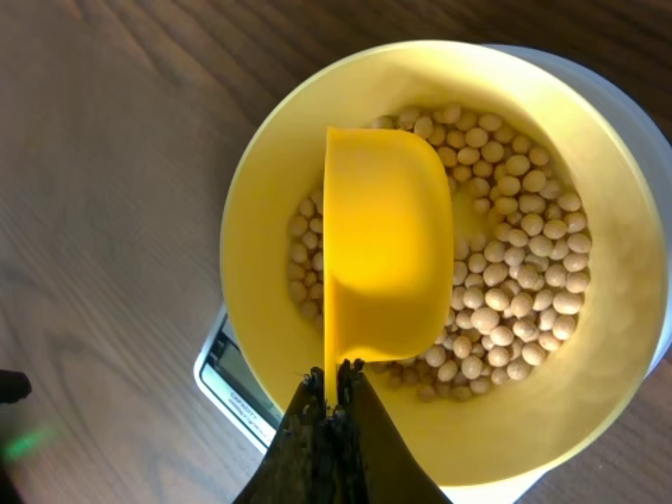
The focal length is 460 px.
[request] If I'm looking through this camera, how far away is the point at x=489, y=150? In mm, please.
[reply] 138 mm
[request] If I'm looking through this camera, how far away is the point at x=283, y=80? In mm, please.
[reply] 225 mm
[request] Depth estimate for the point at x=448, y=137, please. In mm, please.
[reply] 142 mm
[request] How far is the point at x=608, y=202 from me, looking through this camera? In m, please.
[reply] 0.11 m
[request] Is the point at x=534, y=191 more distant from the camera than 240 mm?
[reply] No
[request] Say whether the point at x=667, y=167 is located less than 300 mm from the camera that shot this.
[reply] Yes
